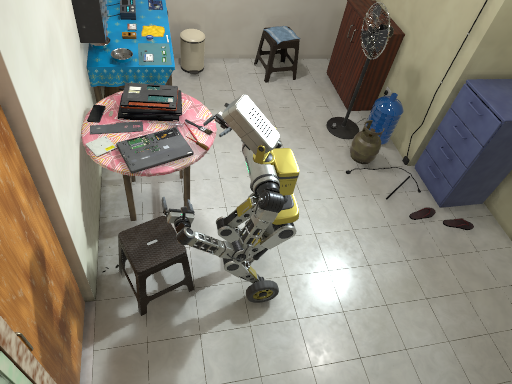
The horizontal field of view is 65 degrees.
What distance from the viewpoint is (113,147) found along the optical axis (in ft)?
7.558

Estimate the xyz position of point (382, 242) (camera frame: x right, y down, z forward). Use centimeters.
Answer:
(96.0, 38.3, 302.7)

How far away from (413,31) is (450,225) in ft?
5.494

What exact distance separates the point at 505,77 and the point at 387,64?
39.98 inches

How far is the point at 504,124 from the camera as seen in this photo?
8.792 feet

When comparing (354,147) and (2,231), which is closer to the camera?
(2,231)

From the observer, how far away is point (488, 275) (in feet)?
9.685

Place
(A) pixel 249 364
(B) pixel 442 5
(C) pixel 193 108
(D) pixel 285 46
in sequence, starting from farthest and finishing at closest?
(D) pixel 285 46 → (B) pixel 442 5 → (C) pixel 193 108 → (A) pixel 249 364

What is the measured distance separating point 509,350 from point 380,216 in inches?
47.91

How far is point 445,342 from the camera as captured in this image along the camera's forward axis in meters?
2.560

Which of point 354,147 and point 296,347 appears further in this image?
point 354,147

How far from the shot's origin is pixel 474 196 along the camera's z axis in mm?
3321

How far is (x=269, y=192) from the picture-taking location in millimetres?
1713

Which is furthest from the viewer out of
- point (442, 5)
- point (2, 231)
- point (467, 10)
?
point (442, 5)

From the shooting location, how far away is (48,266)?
172.6 centimetres

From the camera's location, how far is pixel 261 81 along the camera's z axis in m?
4.239

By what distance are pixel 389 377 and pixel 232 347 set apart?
94.9cm

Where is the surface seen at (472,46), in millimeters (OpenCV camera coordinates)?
(1525, -1025, 2809)

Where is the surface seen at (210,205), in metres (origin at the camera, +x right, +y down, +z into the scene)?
(-0.348, 0.103, 3.048)

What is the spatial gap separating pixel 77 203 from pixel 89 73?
110.1 centimetres

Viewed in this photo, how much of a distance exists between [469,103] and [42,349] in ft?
9.819

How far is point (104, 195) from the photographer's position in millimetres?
2981

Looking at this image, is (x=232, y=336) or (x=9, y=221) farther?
(x=232, y=336)
